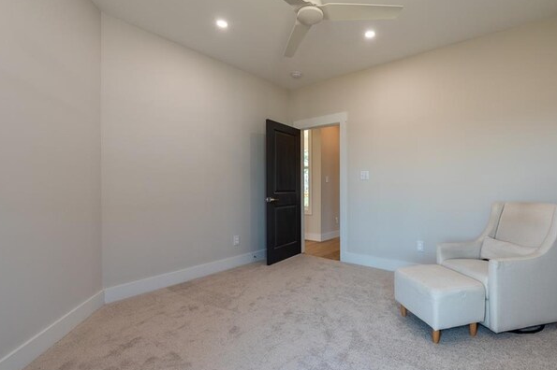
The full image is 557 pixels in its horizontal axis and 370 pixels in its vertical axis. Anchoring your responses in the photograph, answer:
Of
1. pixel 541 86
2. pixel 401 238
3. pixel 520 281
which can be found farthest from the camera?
pixel 401 238

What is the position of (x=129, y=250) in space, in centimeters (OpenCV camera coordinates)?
(-145, 64, 270)

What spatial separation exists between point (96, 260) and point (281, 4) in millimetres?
2761

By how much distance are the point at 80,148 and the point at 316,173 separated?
13.3 feet

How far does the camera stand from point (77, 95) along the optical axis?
222cm

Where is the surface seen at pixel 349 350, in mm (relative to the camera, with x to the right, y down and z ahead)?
(457, 1063, 1726)

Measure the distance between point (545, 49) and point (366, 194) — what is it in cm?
225

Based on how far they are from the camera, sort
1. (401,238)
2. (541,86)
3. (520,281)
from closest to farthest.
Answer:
(520,281)
(541,86)
(401,238)

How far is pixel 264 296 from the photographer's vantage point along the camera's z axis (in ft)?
8.61

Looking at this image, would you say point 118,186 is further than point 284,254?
No

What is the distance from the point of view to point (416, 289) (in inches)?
77.2

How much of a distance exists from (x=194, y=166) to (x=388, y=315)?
2.50m

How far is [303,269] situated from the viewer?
3486mm

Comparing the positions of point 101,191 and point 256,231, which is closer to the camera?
point 101,191

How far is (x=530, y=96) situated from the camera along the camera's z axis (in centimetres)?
257

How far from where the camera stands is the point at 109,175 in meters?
2.59

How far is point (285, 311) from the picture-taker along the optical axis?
2.30 m

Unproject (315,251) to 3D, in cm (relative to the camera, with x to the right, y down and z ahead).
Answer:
(61, 111, 451)

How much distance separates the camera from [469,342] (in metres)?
1.80

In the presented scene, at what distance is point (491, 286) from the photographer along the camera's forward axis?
5.96ft

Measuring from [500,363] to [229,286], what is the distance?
7.45ft

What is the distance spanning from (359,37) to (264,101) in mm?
1666

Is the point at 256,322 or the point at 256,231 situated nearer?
the point at 256,322
